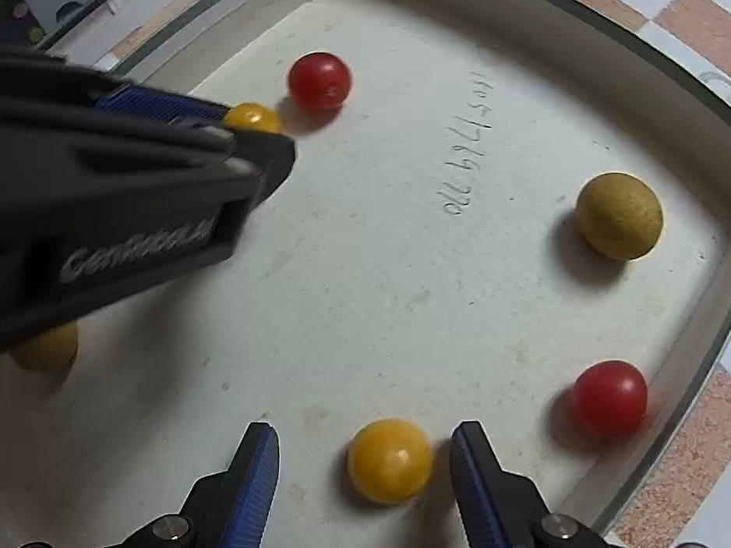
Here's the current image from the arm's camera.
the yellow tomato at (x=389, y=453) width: 2.1 cm
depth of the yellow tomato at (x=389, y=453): 11.2 cm
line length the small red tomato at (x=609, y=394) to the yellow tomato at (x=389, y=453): 5.9 cm
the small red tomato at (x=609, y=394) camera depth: 11.1 cm
